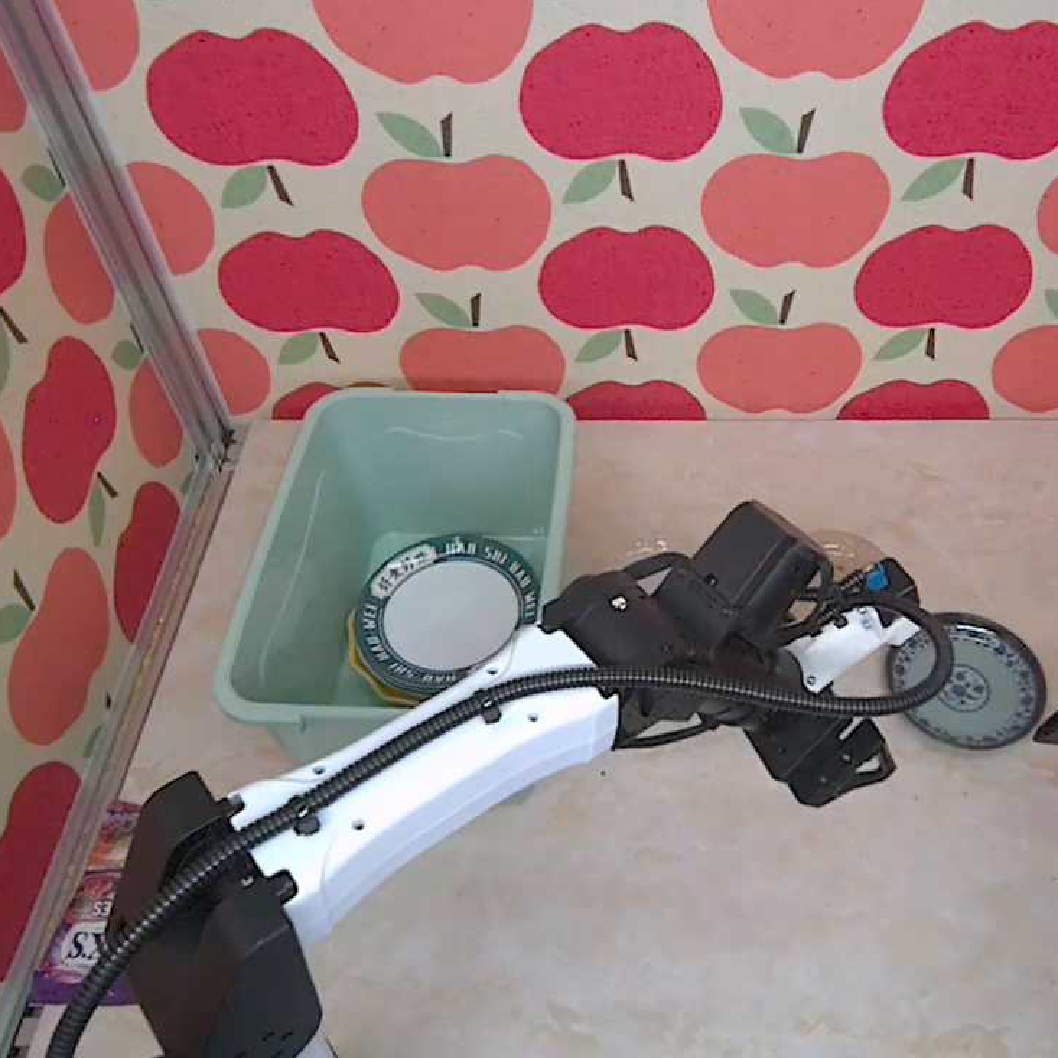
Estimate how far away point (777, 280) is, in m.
1.124
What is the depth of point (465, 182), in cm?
104.0
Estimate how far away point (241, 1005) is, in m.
0.422
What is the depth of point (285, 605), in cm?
90.7
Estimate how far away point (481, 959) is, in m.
0.861
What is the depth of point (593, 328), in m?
1.172
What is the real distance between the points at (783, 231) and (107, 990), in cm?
89.5
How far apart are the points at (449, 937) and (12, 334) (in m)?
0.628
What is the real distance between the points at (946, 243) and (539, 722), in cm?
78.3
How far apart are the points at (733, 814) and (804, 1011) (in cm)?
17.3
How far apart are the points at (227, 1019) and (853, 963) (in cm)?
56.9
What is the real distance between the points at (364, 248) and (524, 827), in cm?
60.4
